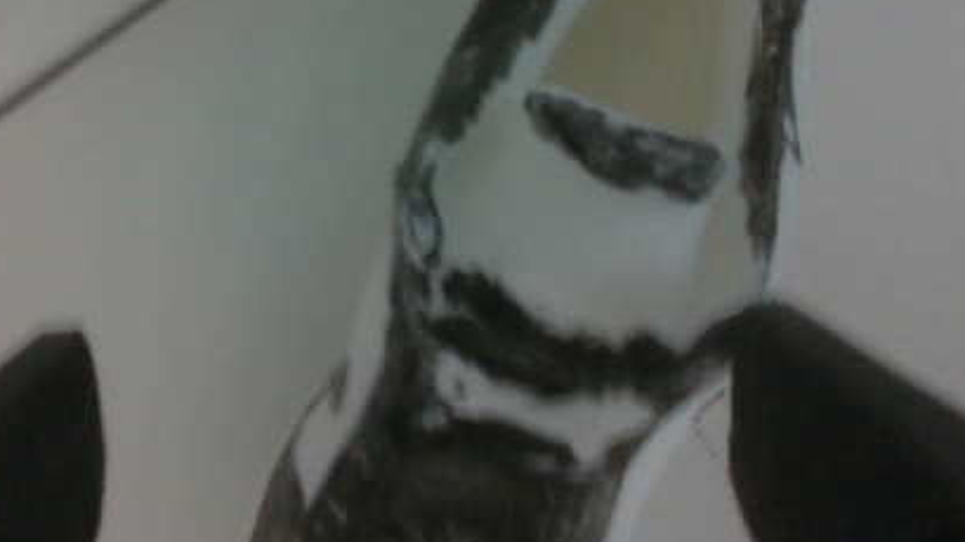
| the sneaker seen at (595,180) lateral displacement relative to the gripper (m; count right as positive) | 0.02 |
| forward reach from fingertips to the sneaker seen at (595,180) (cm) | 2 |
